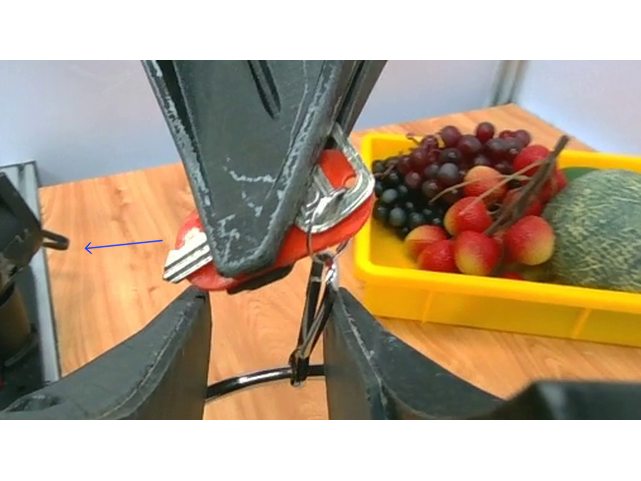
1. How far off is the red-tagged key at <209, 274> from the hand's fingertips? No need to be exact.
Roughly 3 cm.
